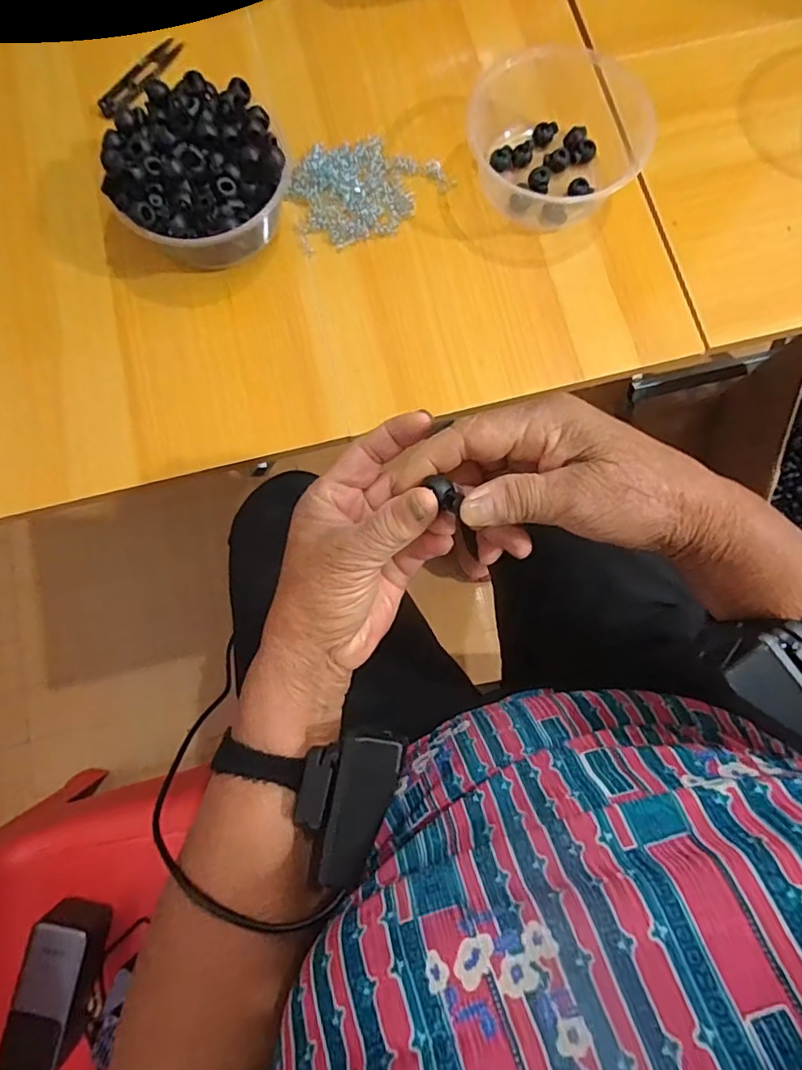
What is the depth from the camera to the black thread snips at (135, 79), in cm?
50.4
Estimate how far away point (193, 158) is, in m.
0.401
